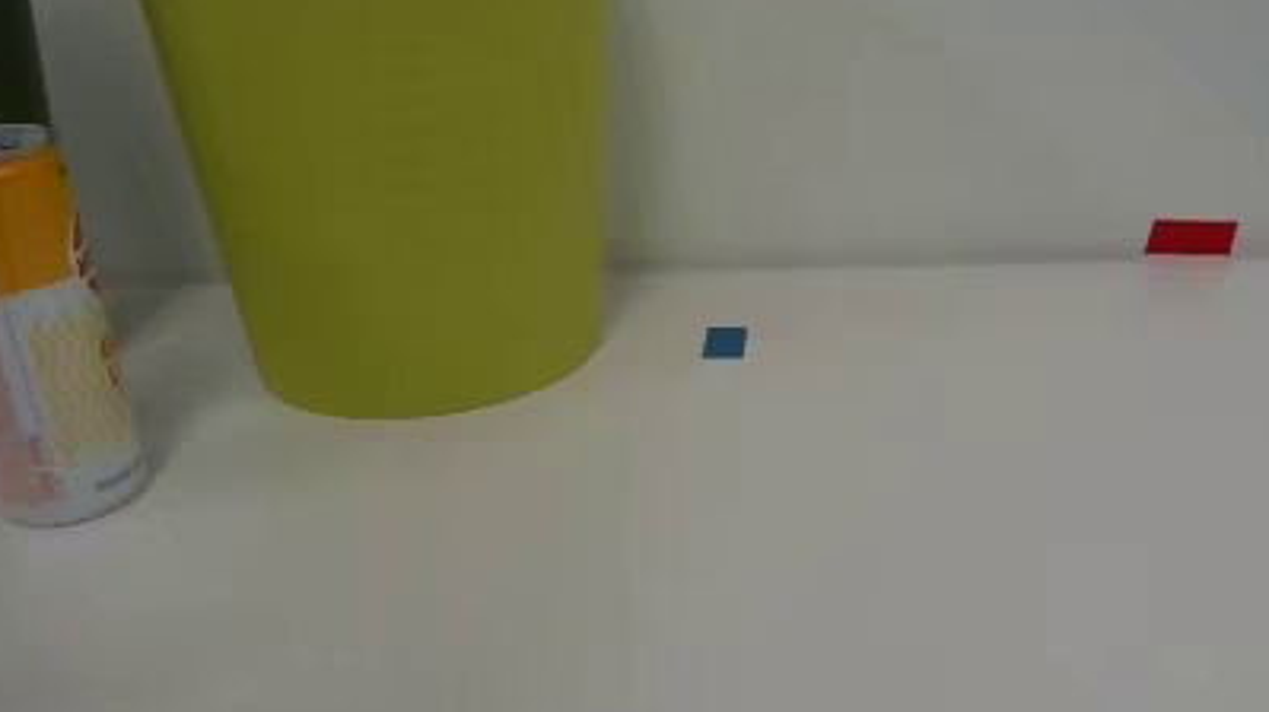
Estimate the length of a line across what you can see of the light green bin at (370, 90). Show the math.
Real size: about 16.7 cm
Opposite edges: (176, 117), (605, 102)
Size in the image = sqrt((605 - 176)^2 + (117 - 102)^2) = 429 px
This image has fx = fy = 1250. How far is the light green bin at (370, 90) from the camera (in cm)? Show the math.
Depth = focal length * real size / size in the image = 1250 * 16.7 / 429 = 48.7 cm
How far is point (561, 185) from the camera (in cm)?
50.3
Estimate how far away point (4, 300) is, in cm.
40.5
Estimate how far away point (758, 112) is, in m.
0.62
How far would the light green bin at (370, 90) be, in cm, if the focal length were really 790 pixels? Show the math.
Depth = focal length * real size / size in the image = 790 * 16.7 / 429 = 30.8 cm
